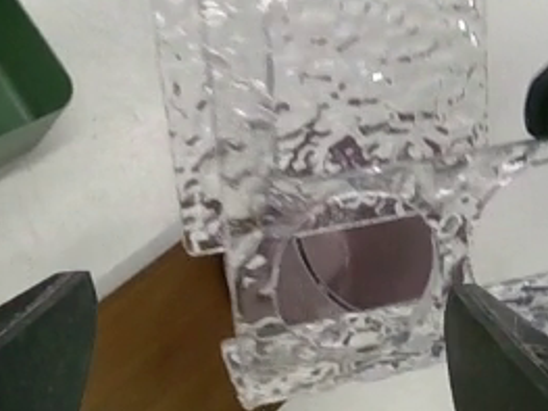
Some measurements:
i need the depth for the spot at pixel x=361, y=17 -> Approx. 15.5cm
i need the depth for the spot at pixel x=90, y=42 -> Approx. 46.6cm
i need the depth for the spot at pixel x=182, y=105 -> Approx. 15.5cm
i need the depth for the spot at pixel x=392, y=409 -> Approx. 49.1cm
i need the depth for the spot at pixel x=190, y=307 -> Approx. 41.8cm
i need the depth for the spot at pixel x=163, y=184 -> Approx. 46.2cm
